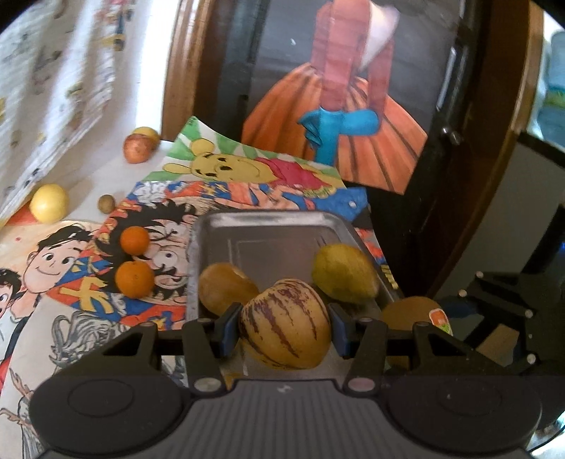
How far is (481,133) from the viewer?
0.61 metres

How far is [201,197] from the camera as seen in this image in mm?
366

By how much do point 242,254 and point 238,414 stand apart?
247 mm

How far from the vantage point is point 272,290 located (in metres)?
0.14

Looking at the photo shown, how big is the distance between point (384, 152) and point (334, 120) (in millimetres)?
201

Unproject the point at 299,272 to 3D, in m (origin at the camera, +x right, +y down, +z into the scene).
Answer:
(0.016, 0.030, 0.282)

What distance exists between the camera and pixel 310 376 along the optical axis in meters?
0.19

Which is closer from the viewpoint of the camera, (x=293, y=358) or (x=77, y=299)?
(x=293, y=358)

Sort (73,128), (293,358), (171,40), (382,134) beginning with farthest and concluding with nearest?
(382,134) > (171,40) > (73,128) > (293,358)

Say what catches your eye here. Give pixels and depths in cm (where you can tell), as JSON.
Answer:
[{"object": "striped yellow fruit", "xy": [285, 323], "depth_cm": 12.2}, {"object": "metal tray", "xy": [268, 229], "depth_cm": 33.4}, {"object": "yellow ball-shaped fruit", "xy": [49, 203]}, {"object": "brownish-yellow fruit", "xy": [226, 289], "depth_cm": 19.8}, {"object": "reddish apple", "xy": [137, 149], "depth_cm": 42.1}, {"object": "yellow-green fruit", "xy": [344, 273], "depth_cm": 22.8}]

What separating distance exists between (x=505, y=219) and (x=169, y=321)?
2.579 ft

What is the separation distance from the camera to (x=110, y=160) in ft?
1.40

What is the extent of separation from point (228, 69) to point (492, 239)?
0.90m

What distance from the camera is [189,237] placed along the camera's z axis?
29.7 centimetres

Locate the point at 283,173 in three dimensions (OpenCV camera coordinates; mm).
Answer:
(-3, -144, 518)

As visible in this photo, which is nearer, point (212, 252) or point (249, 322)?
point (249, 322)

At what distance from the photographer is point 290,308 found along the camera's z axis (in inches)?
4.94

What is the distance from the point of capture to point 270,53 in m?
0.60
